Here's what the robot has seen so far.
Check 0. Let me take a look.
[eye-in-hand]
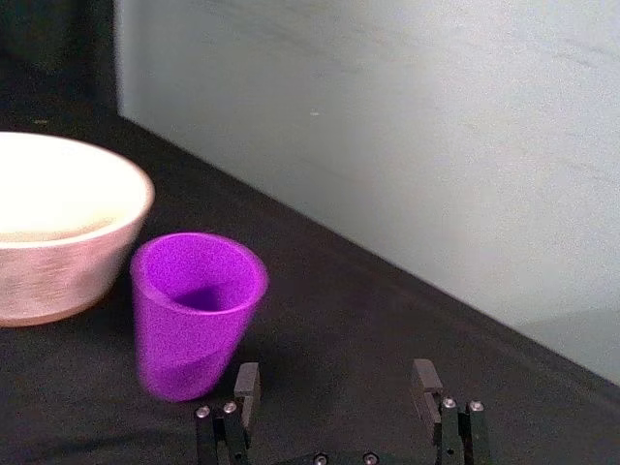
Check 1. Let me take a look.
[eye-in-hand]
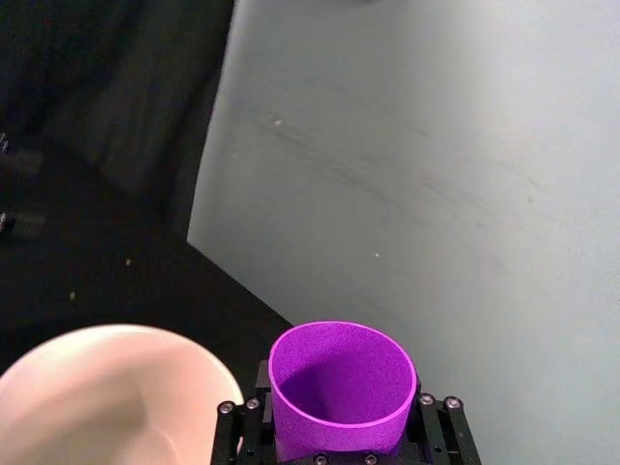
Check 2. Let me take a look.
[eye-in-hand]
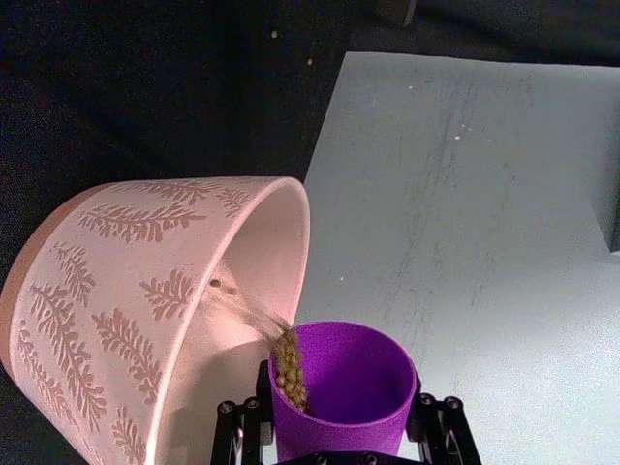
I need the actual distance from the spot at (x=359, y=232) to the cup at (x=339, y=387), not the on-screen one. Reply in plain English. ~57.8 centimeters
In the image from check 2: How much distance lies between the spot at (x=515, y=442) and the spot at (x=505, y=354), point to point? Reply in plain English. I get 13.9 centimeters.
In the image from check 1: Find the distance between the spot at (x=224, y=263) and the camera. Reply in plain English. The camera is 94.9 centimeters from the spot at (x=224, y=263).
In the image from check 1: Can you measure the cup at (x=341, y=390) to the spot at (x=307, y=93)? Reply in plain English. ~71.3 centimeters
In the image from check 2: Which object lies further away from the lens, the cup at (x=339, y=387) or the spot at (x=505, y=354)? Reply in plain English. The spot at (x=505, y=354) lies farther out.
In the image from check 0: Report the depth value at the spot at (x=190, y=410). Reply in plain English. About 23.1 centimeters from the camera.
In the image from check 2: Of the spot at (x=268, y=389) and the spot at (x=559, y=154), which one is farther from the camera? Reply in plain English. The spot at (x=559, y=154), by depth.
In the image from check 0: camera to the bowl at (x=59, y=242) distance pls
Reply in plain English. The depth is 18.6 centimeters.
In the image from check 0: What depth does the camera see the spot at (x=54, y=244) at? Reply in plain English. It's 18.4 centimeters away.
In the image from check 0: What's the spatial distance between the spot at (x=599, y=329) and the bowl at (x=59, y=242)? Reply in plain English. ~80.3 centimeters
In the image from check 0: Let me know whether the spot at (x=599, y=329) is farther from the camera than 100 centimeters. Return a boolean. false
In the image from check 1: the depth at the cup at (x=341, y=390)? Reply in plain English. About 16.3 centimeters from the camera.
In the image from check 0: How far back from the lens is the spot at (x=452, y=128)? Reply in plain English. 63.8 centimeters, roughly.
